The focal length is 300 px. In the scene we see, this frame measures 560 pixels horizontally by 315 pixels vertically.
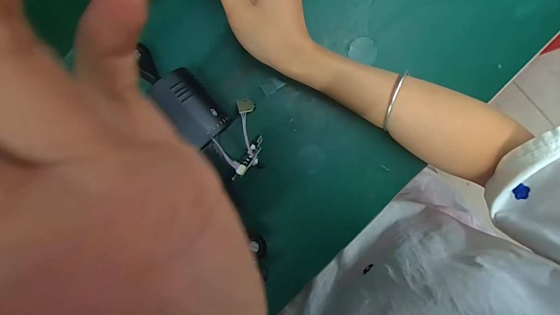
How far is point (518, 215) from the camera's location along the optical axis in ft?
0.771

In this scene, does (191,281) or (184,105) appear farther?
(184,105)

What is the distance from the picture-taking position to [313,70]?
0.261 metres

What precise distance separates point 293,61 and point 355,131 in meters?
0.108

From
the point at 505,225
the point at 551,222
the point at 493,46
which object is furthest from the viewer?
the point at 493,46

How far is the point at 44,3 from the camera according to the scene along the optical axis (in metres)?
0.195

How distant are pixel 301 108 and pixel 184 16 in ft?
0.501

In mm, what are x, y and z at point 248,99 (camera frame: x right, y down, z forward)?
(-32, -59, 303)

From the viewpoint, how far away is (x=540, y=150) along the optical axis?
22.6cm

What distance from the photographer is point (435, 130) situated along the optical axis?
26.7cm

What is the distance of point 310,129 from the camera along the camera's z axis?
1.035ft

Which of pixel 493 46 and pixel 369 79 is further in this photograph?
pixel 493 46

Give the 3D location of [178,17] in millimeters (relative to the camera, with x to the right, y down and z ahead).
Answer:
(-104, -143, 306)

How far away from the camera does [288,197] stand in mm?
321

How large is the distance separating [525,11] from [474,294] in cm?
29.3

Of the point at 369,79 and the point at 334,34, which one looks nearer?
the point at 369,79

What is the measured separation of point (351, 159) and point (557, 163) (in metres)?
0.165

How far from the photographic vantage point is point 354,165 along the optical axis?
1.078 ft

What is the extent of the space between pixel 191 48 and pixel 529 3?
0.348 m

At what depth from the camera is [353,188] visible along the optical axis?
1.094ft

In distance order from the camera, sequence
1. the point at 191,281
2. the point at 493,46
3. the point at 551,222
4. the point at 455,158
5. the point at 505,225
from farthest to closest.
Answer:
the point at 493,46, the point at 455,158, the point at 505,225, the point at 551,222, the point at 191,281

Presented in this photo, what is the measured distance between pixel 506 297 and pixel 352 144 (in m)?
0.183

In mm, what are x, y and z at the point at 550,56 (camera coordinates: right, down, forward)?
(954, -359, 1063)
